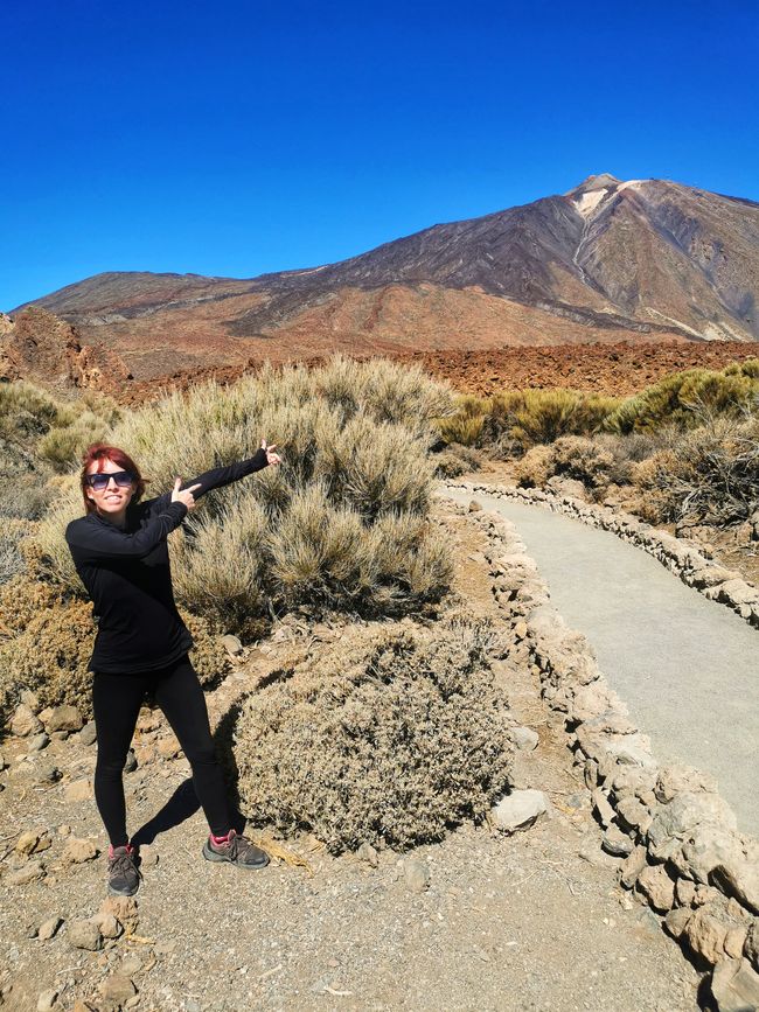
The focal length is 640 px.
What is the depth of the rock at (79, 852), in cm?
281.1
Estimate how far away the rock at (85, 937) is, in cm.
233.4
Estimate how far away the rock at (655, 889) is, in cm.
252.0
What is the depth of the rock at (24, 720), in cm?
384.8
